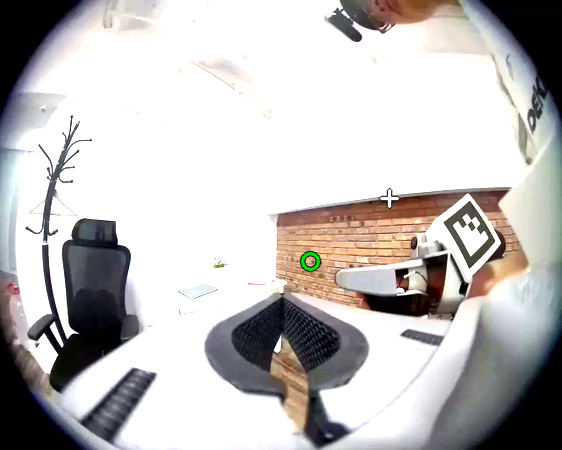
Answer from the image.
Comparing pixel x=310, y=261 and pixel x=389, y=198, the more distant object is pixel x=310, y=261.
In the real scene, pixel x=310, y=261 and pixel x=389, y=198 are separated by 1.0 m, point to point.
